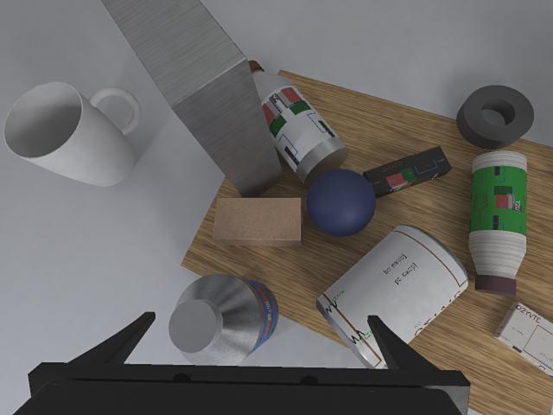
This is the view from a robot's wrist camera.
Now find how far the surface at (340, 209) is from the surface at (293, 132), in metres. 0.093
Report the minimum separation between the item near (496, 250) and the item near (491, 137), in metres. 0.024
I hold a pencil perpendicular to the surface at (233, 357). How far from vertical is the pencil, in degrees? 54
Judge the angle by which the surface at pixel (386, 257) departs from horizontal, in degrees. 42
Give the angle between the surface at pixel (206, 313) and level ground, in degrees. 0
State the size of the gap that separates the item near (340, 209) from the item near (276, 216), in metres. 0.005
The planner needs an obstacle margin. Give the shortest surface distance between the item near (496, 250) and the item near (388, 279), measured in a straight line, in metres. 0.018
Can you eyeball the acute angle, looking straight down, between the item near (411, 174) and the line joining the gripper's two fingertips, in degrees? 18
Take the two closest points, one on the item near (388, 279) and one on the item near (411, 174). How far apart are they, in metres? 0.042
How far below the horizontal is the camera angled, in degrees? 72
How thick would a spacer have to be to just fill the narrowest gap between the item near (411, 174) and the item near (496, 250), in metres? 0.019
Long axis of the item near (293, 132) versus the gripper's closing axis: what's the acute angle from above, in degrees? 55
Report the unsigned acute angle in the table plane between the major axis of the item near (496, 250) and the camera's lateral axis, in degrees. 78
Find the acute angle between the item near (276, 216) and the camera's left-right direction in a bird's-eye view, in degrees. 3
